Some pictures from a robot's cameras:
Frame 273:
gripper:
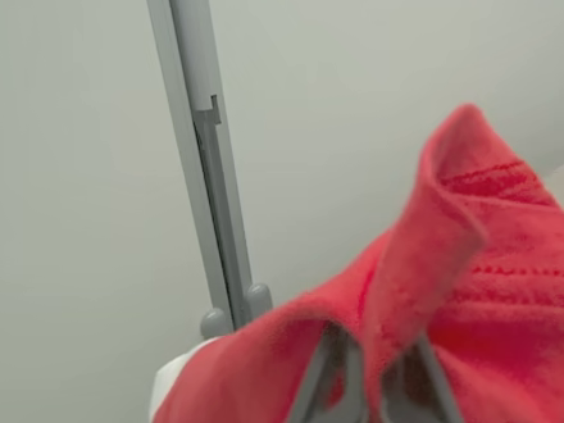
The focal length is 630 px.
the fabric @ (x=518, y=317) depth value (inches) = 3.8
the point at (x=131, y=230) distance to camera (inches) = 28.7
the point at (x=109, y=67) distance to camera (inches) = 27.0
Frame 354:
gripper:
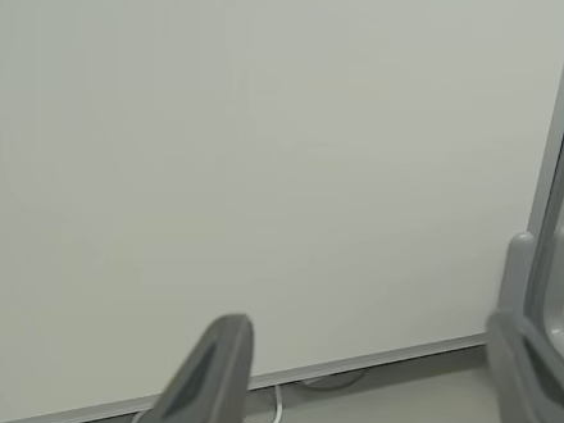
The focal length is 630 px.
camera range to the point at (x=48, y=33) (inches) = 23.4
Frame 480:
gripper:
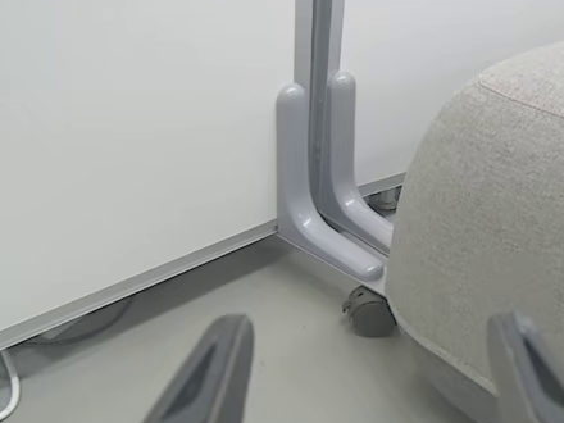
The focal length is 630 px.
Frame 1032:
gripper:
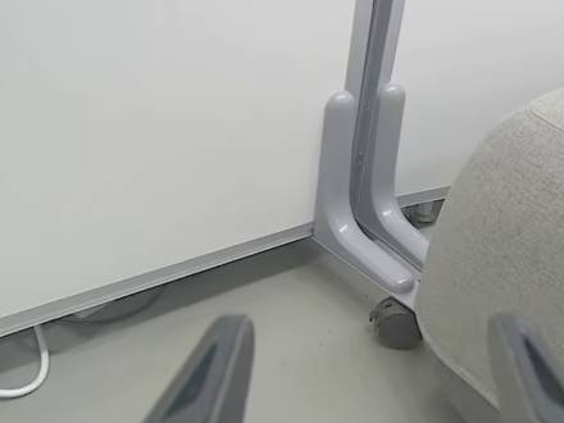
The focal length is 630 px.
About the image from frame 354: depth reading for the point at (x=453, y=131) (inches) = 29.0
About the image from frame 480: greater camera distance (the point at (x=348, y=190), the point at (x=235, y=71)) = point at (x=348, y=190)
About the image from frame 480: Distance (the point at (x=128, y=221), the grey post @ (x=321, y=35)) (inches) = 11.6
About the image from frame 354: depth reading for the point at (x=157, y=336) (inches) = 28.9
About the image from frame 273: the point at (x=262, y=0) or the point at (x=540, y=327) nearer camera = point at (x=540, y=327)
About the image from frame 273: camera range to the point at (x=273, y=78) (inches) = 32.6
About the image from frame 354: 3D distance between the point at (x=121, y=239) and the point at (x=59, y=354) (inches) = 5.9
